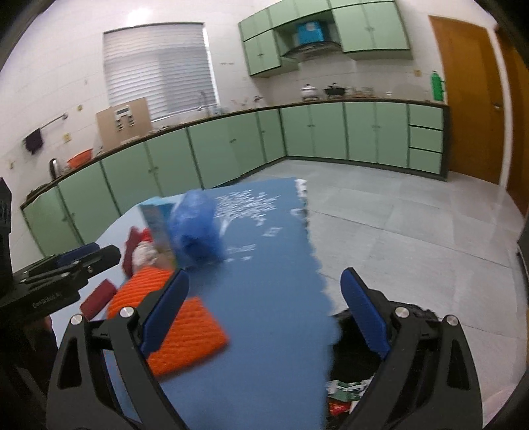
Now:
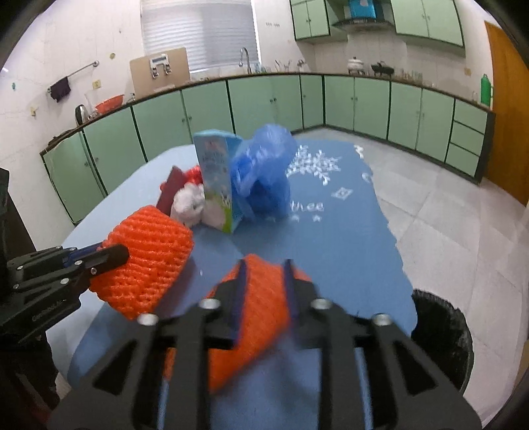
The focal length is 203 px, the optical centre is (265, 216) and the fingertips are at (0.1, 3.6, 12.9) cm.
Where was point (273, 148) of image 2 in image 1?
[192, 210]
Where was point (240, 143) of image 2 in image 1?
[172, 207]
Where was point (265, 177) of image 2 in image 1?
[190, 234]
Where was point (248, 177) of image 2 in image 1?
[178, 235]
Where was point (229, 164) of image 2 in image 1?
[166, 226]
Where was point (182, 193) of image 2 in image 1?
[137, 250]
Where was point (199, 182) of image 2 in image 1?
[151, 240]
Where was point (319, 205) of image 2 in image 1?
[253, 245]
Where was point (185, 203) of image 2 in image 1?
[141, 258]
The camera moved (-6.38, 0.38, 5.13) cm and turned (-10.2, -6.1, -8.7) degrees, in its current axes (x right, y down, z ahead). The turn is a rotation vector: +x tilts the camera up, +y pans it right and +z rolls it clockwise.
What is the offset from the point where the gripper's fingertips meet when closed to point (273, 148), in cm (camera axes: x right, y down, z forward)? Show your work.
Match in image 1: (192, 210)
Lens distortion: too large to triangulate
Depth: about 17.6 cm
Right of the camera: about 0.7 cm
Down from the camera: about -6.2 cm
Offset = (right, down, depth) - fingertips = (0.7, -6.2, 17.6) - (0.1, 3.6, 12.9) = (0.6, -9.8, 4.7) cm
Between the fingers? no
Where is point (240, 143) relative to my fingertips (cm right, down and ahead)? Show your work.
Match in image 1: (172, 207)
Lens distortion: too large to triangulate
Depth: about 19.8 cm
Right of the camera: about -2.5 cm
Down from the camera: about -7.5 cm
Offset = (right, down, depth) - fingertips = (-2.5, -7.5, 19.8) - (0.1, 3.6, 12.9) = (-2.6, -11.1, 6.9) cm
Between the fingers? no
